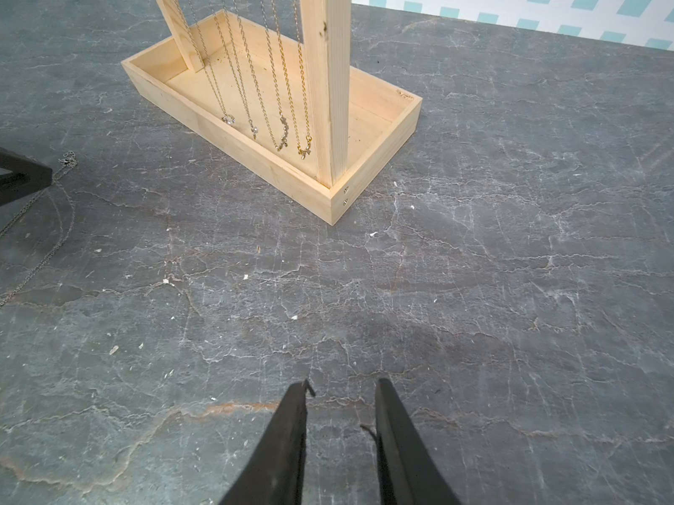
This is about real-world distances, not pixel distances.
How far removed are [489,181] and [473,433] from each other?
0.214 m

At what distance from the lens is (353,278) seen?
0.236m

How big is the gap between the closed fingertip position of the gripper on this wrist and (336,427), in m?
0.107

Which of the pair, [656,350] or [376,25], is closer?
[656,350]

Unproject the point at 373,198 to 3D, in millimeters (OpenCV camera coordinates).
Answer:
(36, -50, 274)

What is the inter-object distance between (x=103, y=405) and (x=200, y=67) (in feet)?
1.217

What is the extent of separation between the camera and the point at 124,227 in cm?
26.0

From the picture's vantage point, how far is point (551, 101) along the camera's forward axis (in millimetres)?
345

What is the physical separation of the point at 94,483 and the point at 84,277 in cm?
14.2

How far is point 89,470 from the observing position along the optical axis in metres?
0.178

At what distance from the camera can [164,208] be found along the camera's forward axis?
0.270 metres

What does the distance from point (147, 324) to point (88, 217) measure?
0.421 feet

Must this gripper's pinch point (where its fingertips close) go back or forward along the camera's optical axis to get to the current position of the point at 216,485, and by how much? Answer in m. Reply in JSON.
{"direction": "forward", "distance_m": 0.077}

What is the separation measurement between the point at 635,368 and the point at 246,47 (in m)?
0.510

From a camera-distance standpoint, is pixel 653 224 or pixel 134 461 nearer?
pixel 134 461

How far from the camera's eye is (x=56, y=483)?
0.175 metres

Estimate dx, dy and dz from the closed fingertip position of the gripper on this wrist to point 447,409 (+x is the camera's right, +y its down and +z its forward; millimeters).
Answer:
(73, 50, 95)

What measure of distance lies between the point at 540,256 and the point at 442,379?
138 mm

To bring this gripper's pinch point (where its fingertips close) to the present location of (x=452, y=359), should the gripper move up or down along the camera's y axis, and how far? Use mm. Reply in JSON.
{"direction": "down", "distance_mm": 24}

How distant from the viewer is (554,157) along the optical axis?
30.0cm

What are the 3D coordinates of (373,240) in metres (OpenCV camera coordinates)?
(0.032, -0.011, 0.252)

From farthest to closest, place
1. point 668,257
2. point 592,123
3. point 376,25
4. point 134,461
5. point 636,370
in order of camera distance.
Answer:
point 376,25 > point 592,123 > point 668,257 > point 636,370 > point 134,461

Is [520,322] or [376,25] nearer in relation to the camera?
[520,322]

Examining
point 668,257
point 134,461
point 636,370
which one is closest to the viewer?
point 134,461

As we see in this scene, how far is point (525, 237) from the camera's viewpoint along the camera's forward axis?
0.253 m

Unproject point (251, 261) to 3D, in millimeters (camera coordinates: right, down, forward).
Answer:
(-73, 7, 244)

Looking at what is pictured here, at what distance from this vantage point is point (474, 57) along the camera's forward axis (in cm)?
39.1
